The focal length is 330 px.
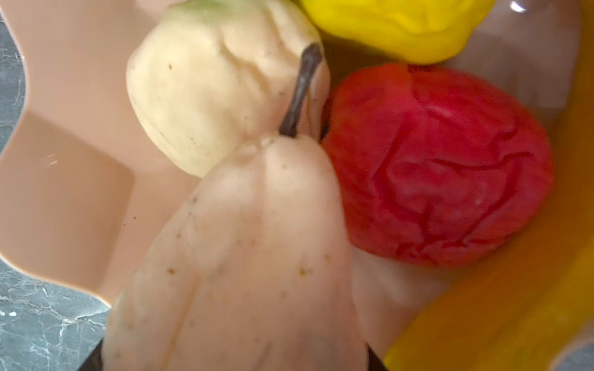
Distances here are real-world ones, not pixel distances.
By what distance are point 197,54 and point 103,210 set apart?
7.4 cm

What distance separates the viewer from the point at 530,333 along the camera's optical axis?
11.6cm

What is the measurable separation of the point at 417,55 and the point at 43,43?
0.13 metres

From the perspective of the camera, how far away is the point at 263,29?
9.6 centimetres

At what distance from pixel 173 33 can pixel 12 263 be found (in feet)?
0.30

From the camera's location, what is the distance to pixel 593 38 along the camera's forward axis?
0.12 m

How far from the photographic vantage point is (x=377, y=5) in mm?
98

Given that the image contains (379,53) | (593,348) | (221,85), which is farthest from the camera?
(593,348)

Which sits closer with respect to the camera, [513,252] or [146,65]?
[146,65]

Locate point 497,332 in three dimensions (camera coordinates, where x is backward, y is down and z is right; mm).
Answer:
(-117, 40, 57)

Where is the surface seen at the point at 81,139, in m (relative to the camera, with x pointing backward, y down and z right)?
(-0.117, -0.017, -0.086)

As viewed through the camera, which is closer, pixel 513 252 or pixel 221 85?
pixel 221 85

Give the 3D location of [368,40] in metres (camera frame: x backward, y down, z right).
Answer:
(-0.108, -0.043, 0.021)

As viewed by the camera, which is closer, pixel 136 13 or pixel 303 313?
pixel 303 313

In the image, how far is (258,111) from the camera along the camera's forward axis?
0.316 feet

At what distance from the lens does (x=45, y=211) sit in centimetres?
10.5

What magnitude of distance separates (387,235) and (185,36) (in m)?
0.09

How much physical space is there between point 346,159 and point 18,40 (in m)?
0.12

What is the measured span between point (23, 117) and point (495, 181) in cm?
15.5

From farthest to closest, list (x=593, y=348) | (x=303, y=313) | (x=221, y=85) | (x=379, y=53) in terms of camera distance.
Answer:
(x=593, y=348), (x=379, y=53), (x=221, y=85), (x=303, y=313)

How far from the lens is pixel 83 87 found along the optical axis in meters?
0.11

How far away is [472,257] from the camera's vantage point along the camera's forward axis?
126 mm

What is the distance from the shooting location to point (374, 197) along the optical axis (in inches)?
4.20
